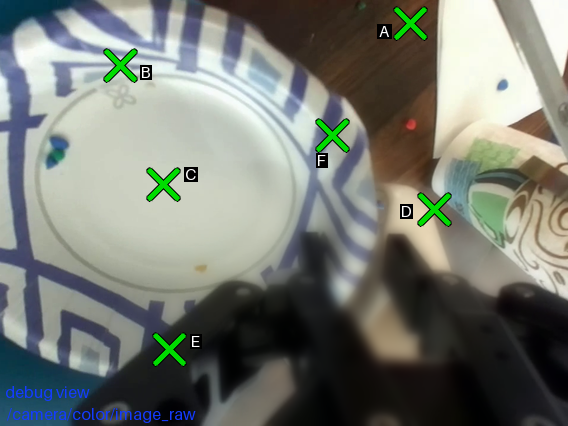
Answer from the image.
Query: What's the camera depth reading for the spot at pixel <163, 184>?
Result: That's 18.7 cm.
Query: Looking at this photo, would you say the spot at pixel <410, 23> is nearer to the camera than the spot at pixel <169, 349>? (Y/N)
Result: N
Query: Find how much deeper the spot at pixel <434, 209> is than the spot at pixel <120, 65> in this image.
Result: My estimate is 19.3 cm.
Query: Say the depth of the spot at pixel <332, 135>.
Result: I'd estimate 14.2 cm.
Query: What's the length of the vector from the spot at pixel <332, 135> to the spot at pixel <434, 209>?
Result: Straight line: 21.5 cm.
